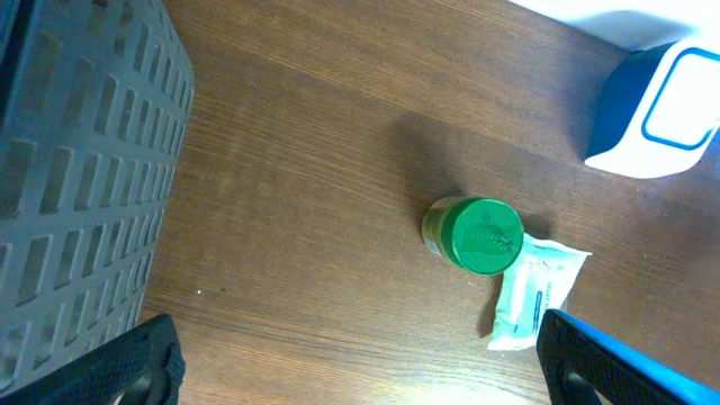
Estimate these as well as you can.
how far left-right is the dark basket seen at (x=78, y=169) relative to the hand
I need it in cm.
Left 12.6 centimeters

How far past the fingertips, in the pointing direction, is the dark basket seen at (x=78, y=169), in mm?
80 millimeters

